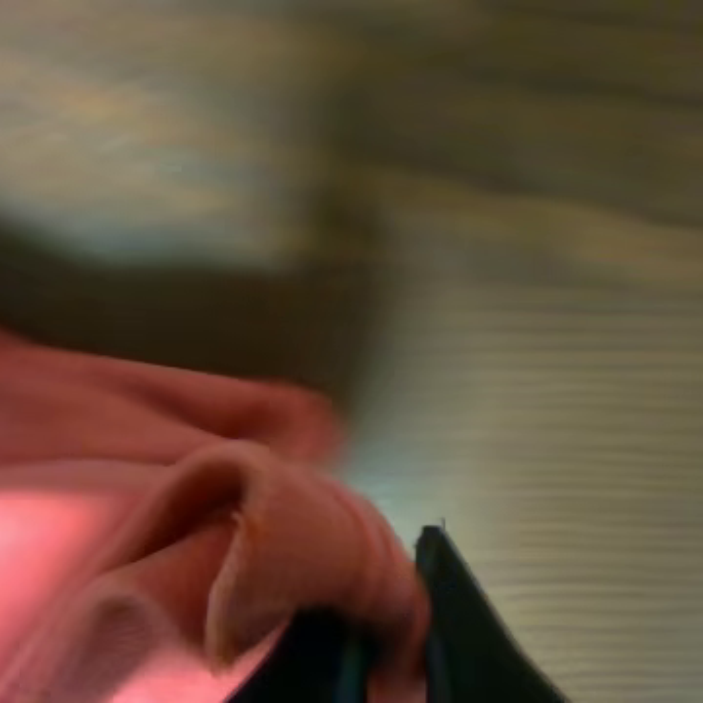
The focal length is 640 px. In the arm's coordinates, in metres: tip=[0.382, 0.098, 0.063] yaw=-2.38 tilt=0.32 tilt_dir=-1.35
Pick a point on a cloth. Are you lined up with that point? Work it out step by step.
Cloth: at (67, 524)
Going straight down, the gripper lands at: (343, 437)
Gap right in the picture ≈ -0.065 m
Gap up in the picture ≈ -0.015 m
Picture right, in the arm's axes = (cos(yaw), sin(yaw)) = (cos(-2.38), sin(-2.38)) = (-0.724, -0.690)
Picture up, in the arm's axes = (-sin(yaw), cos(yaw)) = (0.690, -0.724)
Move = gap right × picture right + gap up × picture up = -0.065 × (-0.724, -0.690) + (-0.015) × (0.690, -0.724) = (0.037, 0.056) m
New position = tip + move = (0.382, 0.098) + (0.037, 0.056) = (0.419, 0.154) m
Length of the move = √(0.037² + 0.056²) = 0.067 m
Lined up (within 0.02 m)? 0.067 ≥ 0.02, so no
